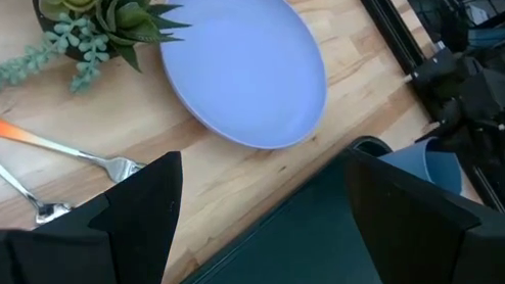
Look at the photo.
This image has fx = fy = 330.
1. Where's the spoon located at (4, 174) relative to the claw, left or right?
left
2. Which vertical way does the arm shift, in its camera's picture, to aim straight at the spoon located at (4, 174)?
down
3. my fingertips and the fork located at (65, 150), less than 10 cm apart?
nope
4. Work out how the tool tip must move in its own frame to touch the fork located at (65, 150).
left by 16.5 cm, down by 8.7 cm and forward by 17.7 cm
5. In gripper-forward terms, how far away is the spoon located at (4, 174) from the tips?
around 14.4 cm
